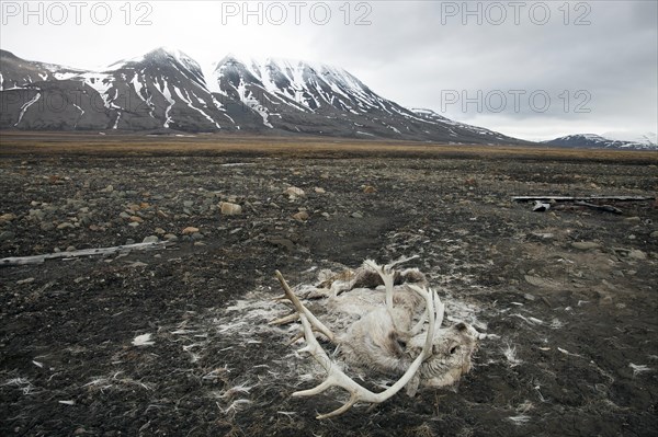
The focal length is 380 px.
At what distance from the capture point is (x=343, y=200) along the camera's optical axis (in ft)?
39.0

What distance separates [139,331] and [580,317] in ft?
18.0

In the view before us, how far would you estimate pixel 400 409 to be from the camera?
332cm

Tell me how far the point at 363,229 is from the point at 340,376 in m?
6.15

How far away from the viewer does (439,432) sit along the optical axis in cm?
308

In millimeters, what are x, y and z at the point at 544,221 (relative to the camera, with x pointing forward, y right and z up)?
(9523, 5443, -83)

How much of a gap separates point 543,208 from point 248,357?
10.2 metres

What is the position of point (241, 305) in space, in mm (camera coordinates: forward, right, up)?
(5184, -1199, -1191)

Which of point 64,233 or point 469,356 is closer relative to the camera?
point 469,356

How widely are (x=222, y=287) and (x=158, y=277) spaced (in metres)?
1.09

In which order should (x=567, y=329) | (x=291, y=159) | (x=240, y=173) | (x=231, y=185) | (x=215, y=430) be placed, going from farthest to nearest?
(x=291, y=159), (x=240, y=173), (x=231, y=185), (x=567, y=329), (x=215, y=430)

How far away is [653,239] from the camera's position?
26.2ft

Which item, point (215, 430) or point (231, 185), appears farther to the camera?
point (231, 185)

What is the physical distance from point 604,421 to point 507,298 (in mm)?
2254

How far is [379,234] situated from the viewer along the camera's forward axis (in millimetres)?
8641

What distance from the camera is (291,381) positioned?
12.1 feet

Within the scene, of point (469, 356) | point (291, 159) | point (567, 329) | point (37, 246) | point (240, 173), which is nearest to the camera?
point (469, 356)

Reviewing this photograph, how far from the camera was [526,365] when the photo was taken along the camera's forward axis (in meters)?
3.95

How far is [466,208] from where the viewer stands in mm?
10969

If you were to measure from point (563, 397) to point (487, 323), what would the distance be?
4.27 ft

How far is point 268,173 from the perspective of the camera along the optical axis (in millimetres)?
19125

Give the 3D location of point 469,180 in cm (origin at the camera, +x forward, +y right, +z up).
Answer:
(1656, 619, 169)
